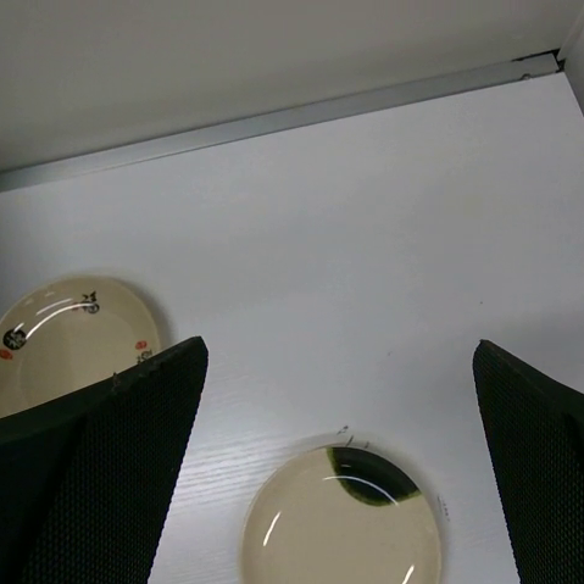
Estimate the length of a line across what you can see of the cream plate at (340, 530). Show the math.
True size ≈ 14.4 cm
Opposite edges: (249, 514), (435, 514)
Size in the image = 435 - 249 = 186 px
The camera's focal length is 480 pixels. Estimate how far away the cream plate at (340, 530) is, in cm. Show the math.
Depth = focal length * true size / size in the image = 480 * 14.4 / 186 = 37.2 cm
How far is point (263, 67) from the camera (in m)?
0.422
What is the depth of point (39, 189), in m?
0.451
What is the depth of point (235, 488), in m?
0.380
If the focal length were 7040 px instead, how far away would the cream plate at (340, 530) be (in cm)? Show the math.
Depth = focal length * true size / size in the image = 7040 * 14.4 / 186 = 545.0 cm
